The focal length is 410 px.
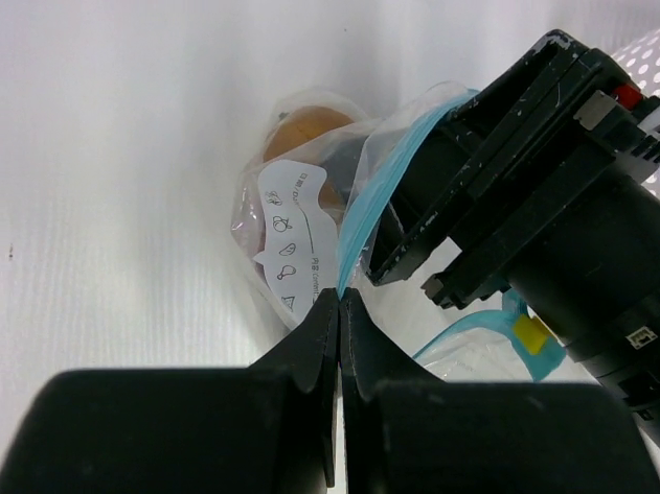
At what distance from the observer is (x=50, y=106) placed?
20.2 centimetres

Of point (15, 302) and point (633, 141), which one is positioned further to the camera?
point (15, 302)

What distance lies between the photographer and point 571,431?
30 millimetres

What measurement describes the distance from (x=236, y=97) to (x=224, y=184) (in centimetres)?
5.1

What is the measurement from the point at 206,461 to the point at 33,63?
0.788 ft

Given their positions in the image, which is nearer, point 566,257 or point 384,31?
point 566,257

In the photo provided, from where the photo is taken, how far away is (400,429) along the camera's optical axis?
0.102ft

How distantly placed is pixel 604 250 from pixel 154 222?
20.7 cm

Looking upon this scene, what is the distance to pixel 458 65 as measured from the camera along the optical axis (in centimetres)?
29.2

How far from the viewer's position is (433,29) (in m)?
0.282

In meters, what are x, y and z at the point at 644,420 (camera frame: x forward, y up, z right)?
(0.122, -0.053, 0.096)

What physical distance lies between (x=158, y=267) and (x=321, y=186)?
0.345 feet

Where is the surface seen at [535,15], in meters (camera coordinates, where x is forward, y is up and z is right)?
(0.317, 0.184, 0.162)

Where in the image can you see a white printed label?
(295, 241)

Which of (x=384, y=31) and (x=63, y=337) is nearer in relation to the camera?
(x=63, y=337)

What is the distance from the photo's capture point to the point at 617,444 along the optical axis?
0.098 ft

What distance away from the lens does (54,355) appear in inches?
8.26

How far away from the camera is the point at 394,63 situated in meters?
0.272
